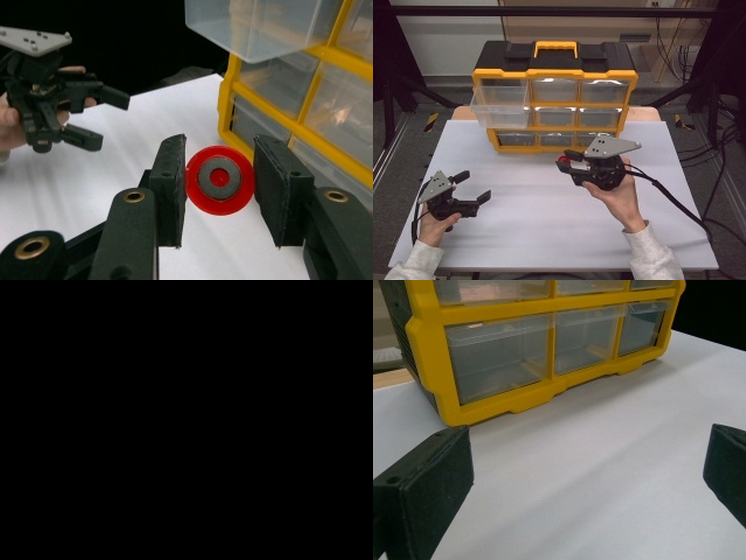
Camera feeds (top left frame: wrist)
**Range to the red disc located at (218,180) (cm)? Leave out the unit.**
9.7

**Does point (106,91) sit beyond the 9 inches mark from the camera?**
Yes.

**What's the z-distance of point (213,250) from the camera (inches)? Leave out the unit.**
12.0

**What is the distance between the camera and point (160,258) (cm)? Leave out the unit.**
29.6

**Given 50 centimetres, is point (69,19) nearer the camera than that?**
No.

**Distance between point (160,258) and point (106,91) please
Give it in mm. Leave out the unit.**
225

